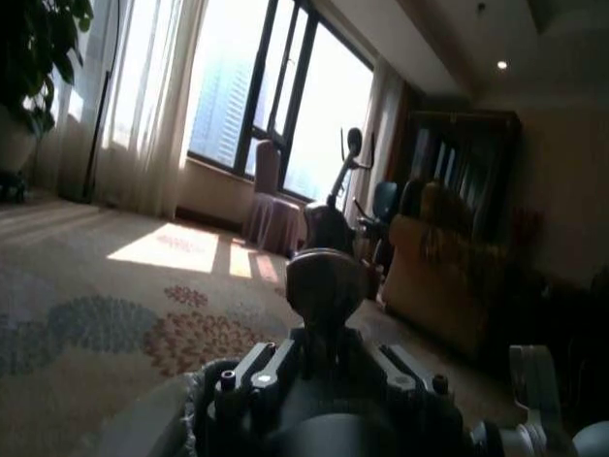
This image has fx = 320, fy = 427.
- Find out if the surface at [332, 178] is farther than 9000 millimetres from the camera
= no
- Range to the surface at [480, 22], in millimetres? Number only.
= 3351
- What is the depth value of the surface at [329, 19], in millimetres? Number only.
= 4178
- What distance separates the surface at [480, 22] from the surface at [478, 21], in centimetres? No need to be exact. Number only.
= 3
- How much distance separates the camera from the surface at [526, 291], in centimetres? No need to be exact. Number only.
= 219
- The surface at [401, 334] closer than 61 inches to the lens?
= no
